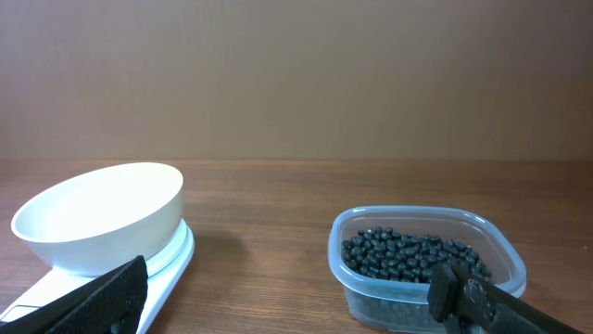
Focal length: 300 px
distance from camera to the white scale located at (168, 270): 0.334 m.
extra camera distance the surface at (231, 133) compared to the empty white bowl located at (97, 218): 0.257 m.
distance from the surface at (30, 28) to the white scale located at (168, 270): 0.623 m.
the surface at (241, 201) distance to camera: 0.507 m.
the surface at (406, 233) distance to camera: 0.332 m.
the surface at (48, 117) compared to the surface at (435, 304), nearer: The surface at (435, 304).
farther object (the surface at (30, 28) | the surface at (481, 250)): The surface at (30, 28).
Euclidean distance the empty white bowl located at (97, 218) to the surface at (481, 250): 0.453 m.
